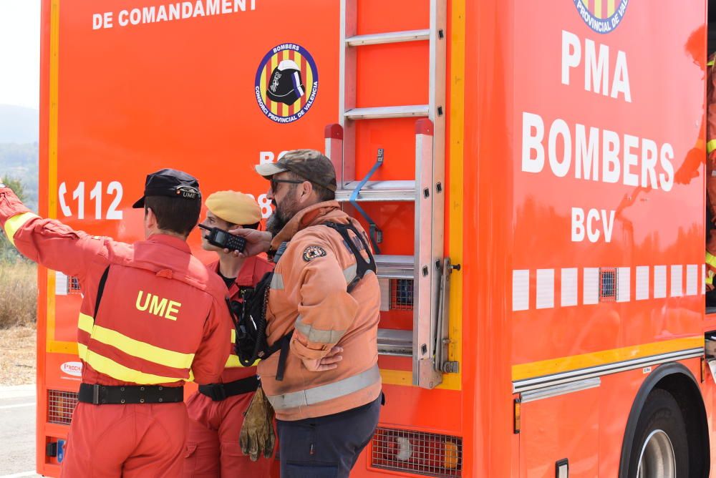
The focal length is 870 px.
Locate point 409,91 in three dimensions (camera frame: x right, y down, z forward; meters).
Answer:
(0.20, -0.59, 3.46)

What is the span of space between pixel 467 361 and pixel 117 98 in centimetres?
218

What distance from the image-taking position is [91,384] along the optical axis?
9.70 ft

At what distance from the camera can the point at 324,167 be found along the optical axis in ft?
10.6

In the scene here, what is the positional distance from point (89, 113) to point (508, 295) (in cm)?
230

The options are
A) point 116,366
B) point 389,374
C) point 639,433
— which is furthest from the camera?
point 639,433

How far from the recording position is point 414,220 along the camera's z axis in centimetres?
341

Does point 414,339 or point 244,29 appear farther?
point 244,29

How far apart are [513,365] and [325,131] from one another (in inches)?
46.6

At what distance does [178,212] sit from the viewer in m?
3.08

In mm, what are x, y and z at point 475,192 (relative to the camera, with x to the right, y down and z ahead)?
(443, -174, 3270)

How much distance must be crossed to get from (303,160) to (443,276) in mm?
684

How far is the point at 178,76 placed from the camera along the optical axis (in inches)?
159

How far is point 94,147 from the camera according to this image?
169 inches

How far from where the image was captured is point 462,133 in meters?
3.30

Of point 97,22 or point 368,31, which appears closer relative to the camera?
point 368,31

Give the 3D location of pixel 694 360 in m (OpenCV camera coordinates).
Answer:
(1.82, 0.66, 4.70)

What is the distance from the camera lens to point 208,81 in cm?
398

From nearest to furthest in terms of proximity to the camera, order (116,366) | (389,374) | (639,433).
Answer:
(116,366) < (389,374) < (639,433)

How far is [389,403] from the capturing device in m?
3.46

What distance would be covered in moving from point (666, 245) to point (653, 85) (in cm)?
81

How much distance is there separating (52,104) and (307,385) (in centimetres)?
225

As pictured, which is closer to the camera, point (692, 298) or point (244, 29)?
point (244, 29)
